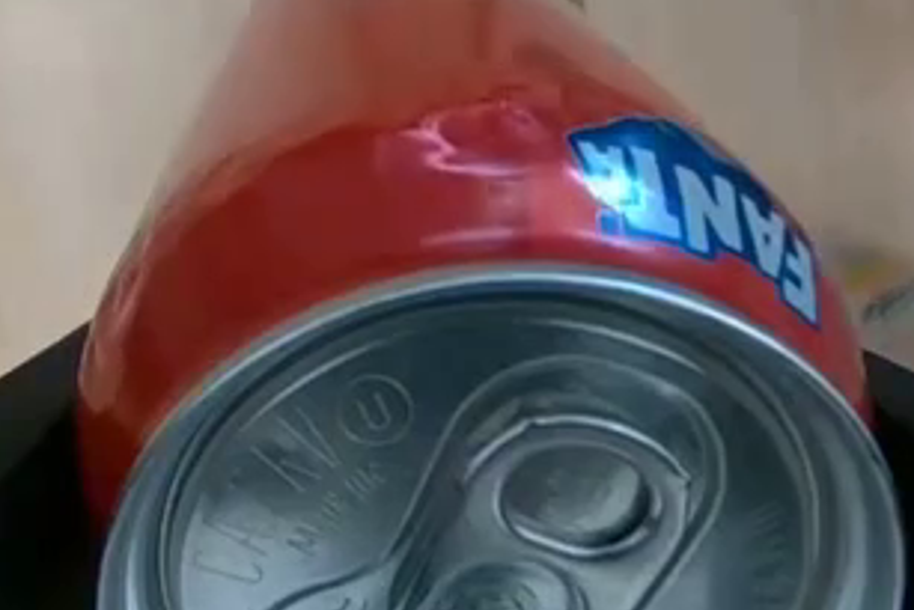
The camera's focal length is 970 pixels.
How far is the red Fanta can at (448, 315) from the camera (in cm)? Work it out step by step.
True size ≈ 5.8 cm
Edge pixels: (99, 315), (847, 315)
Size in the image = 847 - 99 = 748 px
Depth = focal length × true size / size in the image = 970 × 5.8 / 748 = 7.5 cm
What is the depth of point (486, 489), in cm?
7.1
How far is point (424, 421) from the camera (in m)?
0.069
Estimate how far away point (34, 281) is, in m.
0.281
